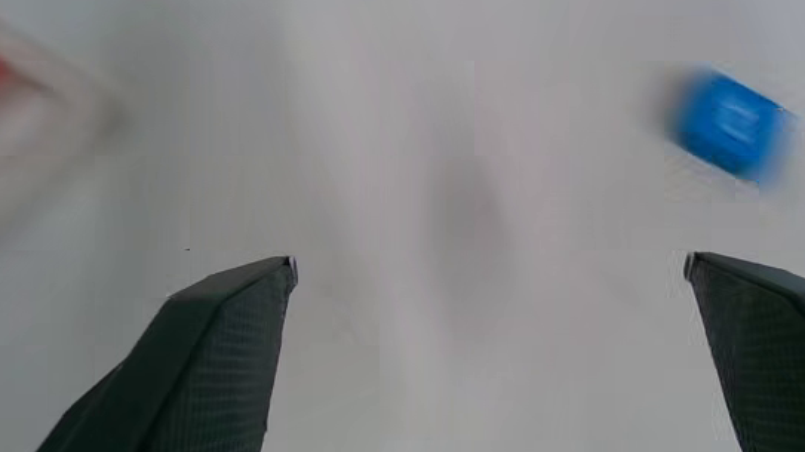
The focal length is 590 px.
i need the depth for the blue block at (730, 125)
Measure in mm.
about 188 mm

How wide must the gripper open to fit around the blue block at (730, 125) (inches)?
about 1.5 in

